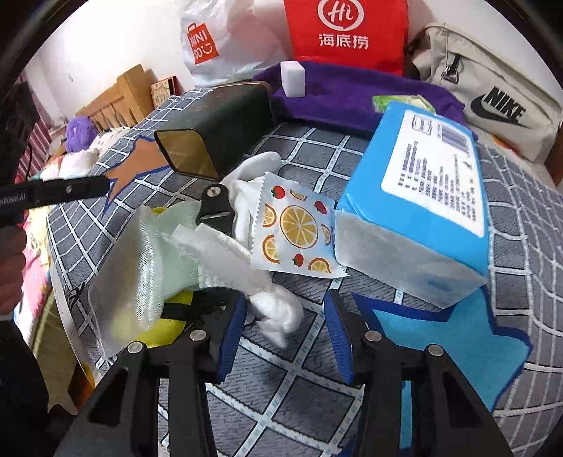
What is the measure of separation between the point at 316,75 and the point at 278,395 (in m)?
0.462

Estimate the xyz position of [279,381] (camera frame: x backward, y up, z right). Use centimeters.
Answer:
(-10.5, -8.2, -0.3)

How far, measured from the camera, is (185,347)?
0.066 metres

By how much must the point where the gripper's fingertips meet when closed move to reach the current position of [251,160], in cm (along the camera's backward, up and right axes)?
(-4.2, 10.2, -2.9)

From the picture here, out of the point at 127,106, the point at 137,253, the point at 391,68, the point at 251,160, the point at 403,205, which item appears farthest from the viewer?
the point at 127,106

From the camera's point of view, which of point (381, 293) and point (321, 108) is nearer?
point (381, 293)

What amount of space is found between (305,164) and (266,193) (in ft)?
0.273

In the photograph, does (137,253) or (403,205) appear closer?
(403,205)

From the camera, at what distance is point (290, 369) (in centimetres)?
10.8

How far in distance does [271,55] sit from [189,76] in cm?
46.1

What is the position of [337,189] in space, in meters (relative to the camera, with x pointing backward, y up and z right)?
(-0.175, 0.042, 0.044)

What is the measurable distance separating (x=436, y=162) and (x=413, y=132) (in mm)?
35

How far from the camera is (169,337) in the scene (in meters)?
0.109

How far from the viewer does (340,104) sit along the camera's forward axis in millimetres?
199

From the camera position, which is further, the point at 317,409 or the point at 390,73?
the point at 390,73

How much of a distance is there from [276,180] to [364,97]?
265 mm

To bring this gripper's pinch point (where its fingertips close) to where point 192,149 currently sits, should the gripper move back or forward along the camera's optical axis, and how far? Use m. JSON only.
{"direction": "forward", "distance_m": 0.047}

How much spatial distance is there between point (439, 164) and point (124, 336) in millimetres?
232

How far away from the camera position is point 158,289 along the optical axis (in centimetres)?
10.6

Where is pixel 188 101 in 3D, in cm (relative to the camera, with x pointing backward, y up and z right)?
(-36.7, 30.2, -21.3)

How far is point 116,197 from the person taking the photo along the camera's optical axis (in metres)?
0.220

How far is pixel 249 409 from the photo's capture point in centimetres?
9.7

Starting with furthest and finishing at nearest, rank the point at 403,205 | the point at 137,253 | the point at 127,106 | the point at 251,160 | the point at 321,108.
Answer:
1. the point at 127,106
2. the point at 321,108
3. the point at 251,160
4. the point at 137,253
5. the point at 403,205

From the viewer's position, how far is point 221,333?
7.7 centimetres

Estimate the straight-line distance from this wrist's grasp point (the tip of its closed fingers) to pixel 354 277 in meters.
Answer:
0.045

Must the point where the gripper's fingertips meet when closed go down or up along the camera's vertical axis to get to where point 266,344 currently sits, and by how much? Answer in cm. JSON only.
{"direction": "down", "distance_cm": 2.6}

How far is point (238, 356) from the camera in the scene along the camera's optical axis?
0.115m
